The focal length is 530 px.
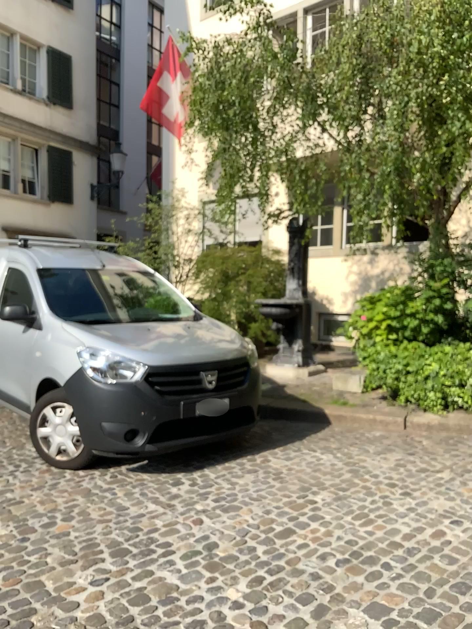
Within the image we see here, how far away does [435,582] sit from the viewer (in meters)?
2.35

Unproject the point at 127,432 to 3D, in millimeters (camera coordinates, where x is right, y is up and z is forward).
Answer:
(-754, -828, 3637)

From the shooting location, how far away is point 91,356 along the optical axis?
3727 mm

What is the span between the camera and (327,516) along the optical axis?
3.00m

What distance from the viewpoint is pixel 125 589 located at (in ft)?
7.61

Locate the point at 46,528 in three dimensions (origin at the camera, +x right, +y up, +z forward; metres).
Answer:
(-1.04, -1.18, 2.88)

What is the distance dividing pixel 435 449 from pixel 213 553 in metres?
2.37

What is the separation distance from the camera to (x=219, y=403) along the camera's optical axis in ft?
13.9

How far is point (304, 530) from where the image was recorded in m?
2.83

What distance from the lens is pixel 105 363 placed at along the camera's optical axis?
12.3 feet

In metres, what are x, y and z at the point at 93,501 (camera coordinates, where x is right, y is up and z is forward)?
(-0.88, -1.15, 3.22)

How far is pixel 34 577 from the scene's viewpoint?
244 cm

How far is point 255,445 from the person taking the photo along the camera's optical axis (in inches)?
172

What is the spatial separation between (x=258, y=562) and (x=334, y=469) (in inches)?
53.6

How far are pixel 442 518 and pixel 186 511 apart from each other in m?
1.46
